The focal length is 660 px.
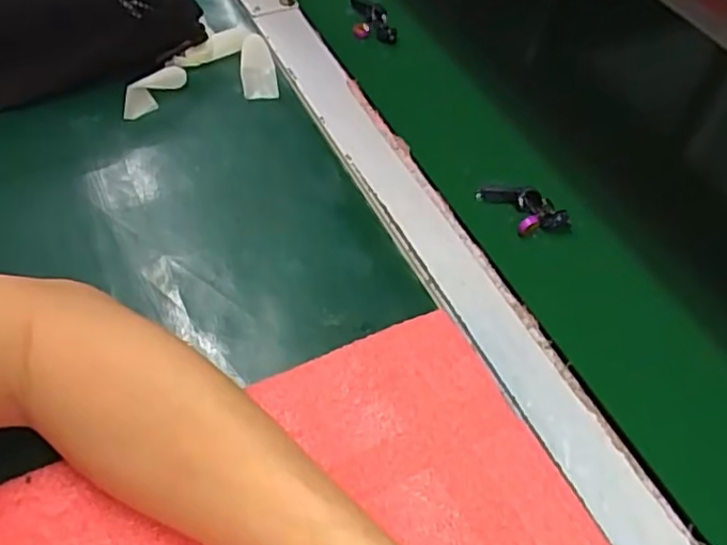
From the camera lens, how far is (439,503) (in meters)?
0.275

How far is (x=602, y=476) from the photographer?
29.6cm

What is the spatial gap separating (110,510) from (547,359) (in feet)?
0.697

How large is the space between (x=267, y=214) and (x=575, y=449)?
0.680ft

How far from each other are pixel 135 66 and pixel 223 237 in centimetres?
14.8

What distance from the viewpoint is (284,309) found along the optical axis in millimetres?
343

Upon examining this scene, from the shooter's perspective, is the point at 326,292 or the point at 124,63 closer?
the point at 326,292

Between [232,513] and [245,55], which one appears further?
[245,55]

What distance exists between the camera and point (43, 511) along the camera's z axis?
26.5 cm

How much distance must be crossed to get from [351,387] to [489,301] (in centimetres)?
9.1

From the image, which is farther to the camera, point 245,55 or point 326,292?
point 245,55

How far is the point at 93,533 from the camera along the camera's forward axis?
0.260 metres

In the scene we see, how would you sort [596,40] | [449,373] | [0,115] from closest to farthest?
1. [449,373]
2. [0,115]
3. [596,40]

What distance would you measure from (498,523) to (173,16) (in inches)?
15.06

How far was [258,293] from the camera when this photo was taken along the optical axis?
0.347 metres

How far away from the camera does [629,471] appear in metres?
0.298

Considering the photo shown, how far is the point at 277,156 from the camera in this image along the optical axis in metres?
0.414

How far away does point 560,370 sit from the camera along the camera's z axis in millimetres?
328

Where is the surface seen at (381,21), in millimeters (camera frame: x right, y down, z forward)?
(13, -190, 498)

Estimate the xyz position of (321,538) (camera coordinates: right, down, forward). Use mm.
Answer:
(-14, 85, 211)

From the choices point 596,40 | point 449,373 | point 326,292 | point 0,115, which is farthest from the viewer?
point 596,40

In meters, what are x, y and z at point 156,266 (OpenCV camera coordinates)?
(-0.112, -0.003, 0.357)

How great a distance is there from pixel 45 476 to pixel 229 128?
24.4cm
